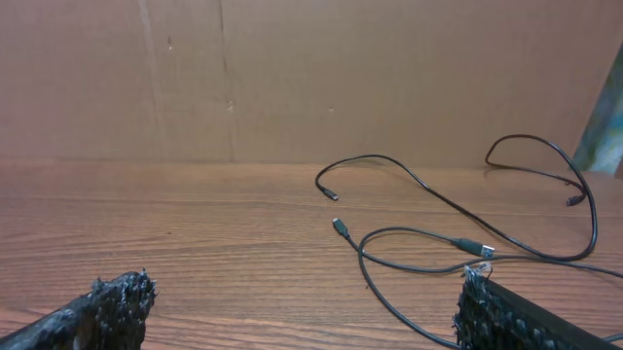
(1) What's the distance from my viewpoint to the spot at (429,236) (inches)? Format: JSON
Solution: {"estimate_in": 16.5}
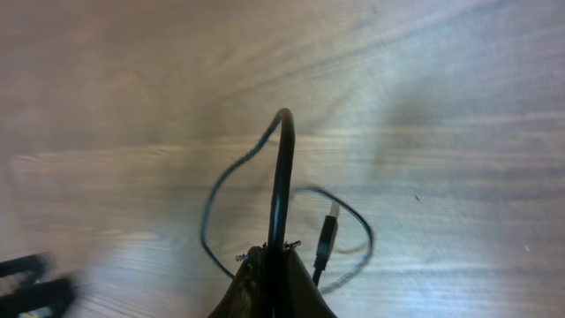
(2) What's the distance from my viewpoint to the spot at (387,116) (inches)? Format: JSON
Solution: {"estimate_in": 13.0}
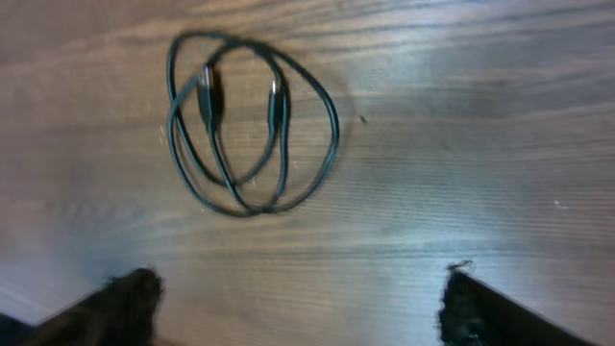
(3) What's the distance from my viewpoint to the spot at (440,116) (inches)? Format: JSON
Solution: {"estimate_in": 7.0}
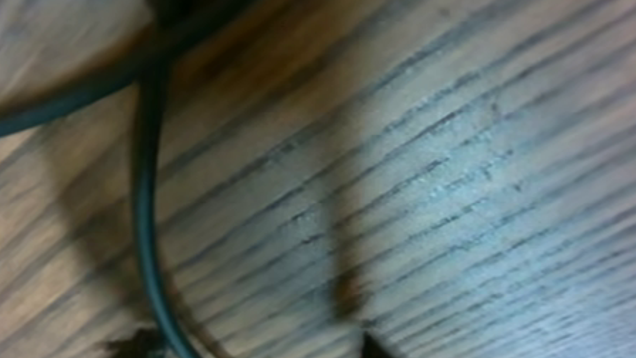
(4) What's the distance from my viewpoint to the spot at (378,88) (inches)? Format: JSON
Solution: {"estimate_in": 2.8}
